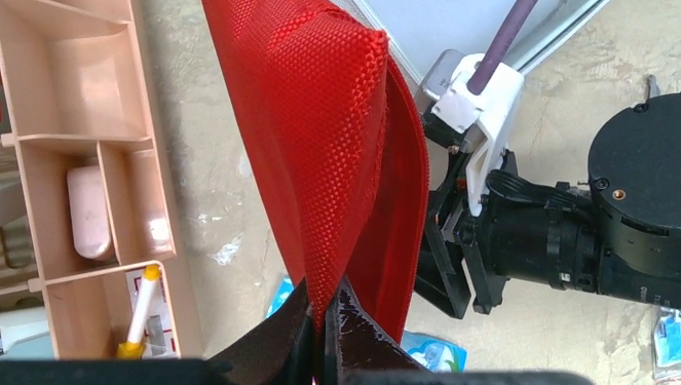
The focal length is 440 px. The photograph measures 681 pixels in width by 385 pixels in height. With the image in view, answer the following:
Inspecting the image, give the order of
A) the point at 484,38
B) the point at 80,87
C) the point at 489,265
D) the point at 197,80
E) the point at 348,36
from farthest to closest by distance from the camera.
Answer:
the point at 484,38 > the point at 197,80 > the point at 80,87 > the point at 489,265 > the point at 348,36

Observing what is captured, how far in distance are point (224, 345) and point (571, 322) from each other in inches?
12.16

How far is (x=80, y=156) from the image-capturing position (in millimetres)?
296

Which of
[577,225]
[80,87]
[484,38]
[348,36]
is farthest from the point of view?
[484,38]

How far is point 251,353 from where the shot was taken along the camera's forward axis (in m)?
0.083

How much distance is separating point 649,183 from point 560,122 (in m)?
0.279

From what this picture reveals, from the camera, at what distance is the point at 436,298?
0.301m

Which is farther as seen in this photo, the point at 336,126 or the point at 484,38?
the point at 484,38

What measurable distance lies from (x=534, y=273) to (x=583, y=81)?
0.857 ft

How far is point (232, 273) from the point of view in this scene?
0.343m

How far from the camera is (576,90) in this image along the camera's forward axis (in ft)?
1.353

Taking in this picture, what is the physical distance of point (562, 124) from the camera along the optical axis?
40.7cm

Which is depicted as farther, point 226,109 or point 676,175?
point 226,109

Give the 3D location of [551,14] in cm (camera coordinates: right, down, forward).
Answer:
(18.9, -15.9, 39.4)

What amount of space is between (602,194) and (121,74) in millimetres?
301

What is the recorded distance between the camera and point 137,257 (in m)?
0.303

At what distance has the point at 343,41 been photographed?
0.081 metres

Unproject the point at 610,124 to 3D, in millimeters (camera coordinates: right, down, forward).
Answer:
(104, -26, 167)

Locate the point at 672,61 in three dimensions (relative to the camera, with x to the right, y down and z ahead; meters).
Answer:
(0.334, -0.132, 0.436)

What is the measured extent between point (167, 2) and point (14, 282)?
233 millimetres

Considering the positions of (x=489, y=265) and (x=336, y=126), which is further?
(x=489, y=265)

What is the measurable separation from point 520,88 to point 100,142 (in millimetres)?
243

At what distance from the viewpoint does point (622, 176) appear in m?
0.157
